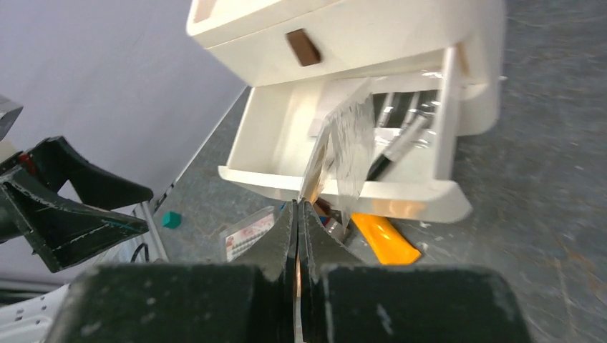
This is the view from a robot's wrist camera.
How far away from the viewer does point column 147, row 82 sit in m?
0.65
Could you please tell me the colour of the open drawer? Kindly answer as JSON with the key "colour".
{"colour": "white"}
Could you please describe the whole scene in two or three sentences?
A black gripper at the bottom of the view reaches towards an open white drawer, with a clear, crinkled piece of plastic in front of it. The drawer holds some dark, slender items, and a few small objects lie on the dark grey surface below. Another black gripper can be seen at the left.
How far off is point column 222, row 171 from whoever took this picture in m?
0.37
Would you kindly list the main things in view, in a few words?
Black grippers, open white drawer, clear plastic, dark slender items, orange object, small green block
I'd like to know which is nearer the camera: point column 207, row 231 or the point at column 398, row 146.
point at column 398, row 146
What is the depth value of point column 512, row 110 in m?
0.35
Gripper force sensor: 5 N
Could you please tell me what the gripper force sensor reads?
5 N
